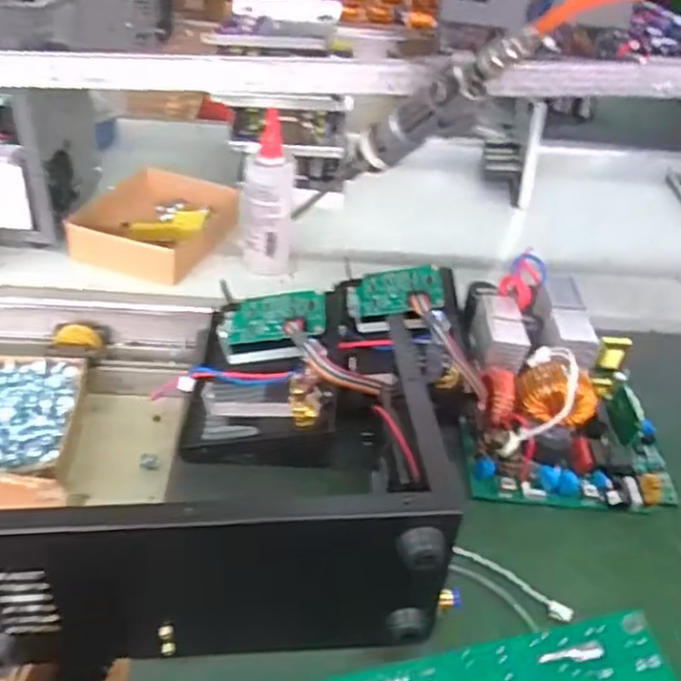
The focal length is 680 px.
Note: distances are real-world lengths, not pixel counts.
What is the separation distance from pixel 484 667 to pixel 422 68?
1.497ft

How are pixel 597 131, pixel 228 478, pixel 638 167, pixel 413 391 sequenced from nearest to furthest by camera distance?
1. pixel 413 391
2. pixel 228 478
3. pixel 638 167
4. pixel 597 131

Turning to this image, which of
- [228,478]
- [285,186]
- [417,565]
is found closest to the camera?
[417,565]

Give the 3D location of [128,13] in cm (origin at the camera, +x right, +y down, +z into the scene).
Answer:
(-42.0, -64.6, 135.5)

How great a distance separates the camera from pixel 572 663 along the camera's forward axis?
28.0cm

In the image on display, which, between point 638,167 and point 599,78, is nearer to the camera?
point 599,78

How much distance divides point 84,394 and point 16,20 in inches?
14.65

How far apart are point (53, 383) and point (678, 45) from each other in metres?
1.817

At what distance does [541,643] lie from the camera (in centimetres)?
29.0

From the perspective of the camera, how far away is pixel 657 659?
0.894 ft

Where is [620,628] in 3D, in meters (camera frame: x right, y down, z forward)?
(0.118, 0.121, 0.285)

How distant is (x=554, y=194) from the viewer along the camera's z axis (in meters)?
1.091

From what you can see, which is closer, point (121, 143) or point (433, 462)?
point (433, 462)

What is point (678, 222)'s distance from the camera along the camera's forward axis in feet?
3.184

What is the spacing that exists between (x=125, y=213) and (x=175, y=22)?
876 mm

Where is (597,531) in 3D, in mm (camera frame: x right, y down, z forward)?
(199, 148, 525)

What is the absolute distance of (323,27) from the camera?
90.5 centimetres

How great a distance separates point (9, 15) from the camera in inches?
26.25

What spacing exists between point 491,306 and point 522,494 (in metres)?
0.172

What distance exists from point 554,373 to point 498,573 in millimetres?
175

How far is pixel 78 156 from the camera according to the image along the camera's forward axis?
80.0 cm

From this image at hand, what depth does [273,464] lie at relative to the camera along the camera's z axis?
0.537 meters
